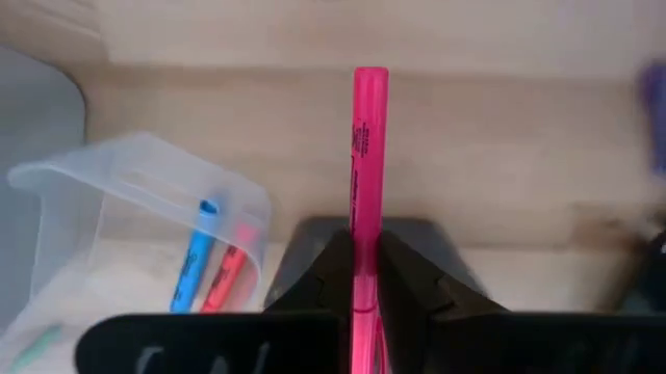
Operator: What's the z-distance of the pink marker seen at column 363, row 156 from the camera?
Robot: Approximately 9.2 cm
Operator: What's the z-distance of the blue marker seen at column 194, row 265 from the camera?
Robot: Approximately 26.7 cm
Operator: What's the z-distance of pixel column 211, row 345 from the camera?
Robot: Approximately 3.6 cm
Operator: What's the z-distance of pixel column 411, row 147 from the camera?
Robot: Approximately 23.9 cm
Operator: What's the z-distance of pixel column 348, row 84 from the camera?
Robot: Approximately 22.1 cm
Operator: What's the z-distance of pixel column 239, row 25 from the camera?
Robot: Approximately 20.7 cm
